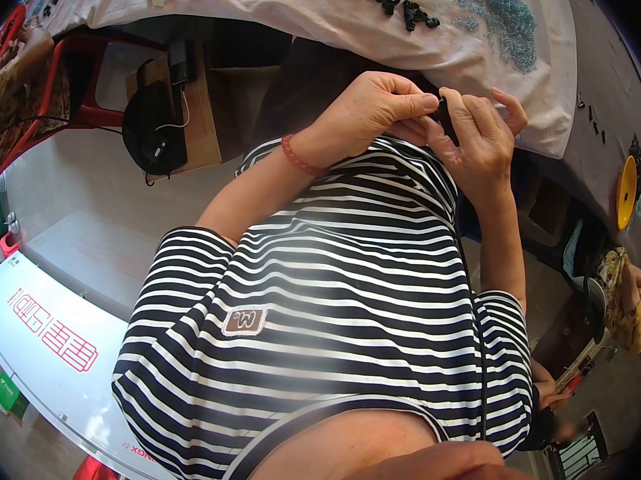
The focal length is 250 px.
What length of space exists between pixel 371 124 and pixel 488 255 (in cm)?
22.5

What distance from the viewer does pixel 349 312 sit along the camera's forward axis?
184 mm

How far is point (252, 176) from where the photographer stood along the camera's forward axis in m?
0.256

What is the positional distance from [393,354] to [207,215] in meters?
0.259

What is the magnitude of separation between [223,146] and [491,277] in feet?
2.429

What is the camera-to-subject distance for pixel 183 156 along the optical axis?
1.855ft

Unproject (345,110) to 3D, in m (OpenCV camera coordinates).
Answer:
(0.024, -0.117, 0.200)

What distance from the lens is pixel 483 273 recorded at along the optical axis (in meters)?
0.307

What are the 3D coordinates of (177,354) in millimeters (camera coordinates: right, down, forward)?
(-94, 76, 130)

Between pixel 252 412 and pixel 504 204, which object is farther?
pixel 504 204

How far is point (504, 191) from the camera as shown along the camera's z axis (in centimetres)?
20.7

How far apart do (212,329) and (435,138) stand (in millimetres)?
258

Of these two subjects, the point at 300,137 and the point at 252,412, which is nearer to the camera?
the point at 252,412

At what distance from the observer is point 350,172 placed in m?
0.278

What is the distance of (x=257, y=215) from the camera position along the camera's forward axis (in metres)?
0.271

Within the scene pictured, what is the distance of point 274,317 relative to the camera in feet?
0.535

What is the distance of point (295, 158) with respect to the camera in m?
0.230

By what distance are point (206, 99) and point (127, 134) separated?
29.0 centimetres

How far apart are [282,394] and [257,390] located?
16mm

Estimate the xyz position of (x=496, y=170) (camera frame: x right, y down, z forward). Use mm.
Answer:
(164, -65, 179)
